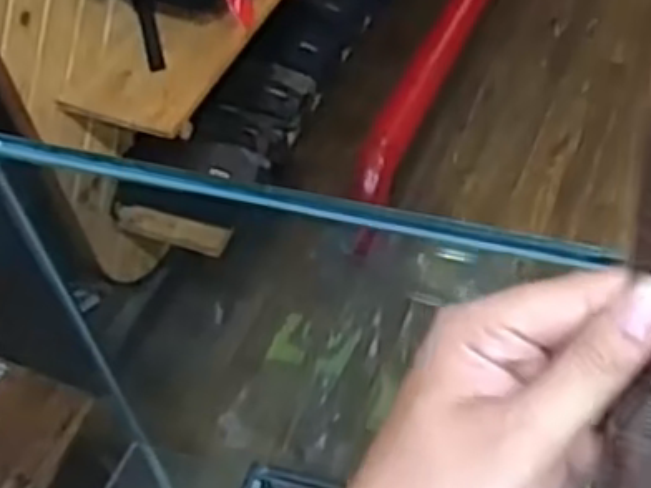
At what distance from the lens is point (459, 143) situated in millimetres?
2447

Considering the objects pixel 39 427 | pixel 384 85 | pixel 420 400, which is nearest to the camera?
pixel 420 400

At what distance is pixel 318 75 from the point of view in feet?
6.761

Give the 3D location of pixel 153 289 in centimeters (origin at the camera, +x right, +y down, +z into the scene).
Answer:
(-33.1, 9.0, 207.1)

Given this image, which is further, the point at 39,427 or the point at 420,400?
the point at 39,427

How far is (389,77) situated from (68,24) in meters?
1.153

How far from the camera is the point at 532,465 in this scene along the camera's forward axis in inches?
12.53

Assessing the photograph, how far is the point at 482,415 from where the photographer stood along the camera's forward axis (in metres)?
0.329

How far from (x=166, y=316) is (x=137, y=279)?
112 mm

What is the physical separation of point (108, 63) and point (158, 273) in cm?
46.8

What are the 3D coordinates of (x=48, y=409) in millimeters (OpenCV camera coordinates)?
(-362, 220, 1423)

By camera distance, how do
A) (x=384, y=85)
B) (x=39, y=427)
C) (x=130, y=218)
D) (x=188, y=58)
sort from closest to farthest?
(x=39, y=427) < (x=188, y=58) < (x=130, y=218) < (x=384, y=85)

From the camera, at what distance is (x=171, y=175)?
63.6 cm

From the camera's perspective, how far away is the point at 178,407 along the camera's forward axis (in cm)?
208.6

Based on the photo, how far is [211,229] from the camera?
191.8 centimetres

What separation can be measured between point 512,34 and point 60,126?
4.340ft

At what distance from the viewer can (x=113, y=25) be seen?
1.806 m

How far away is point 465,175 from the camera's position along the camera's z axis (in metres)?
2.411

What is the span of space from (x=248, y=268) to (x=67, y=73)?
53.6 centimetres

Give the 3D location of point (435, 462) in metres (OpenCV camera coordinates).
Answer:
(0.036, 0.070, 0.325)

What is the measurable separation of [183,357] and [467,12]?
3.525 ft

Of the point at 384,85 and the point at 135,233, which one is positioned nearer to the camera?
the point at 135,233

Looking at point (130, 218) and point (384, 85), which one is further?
point (384, 85)
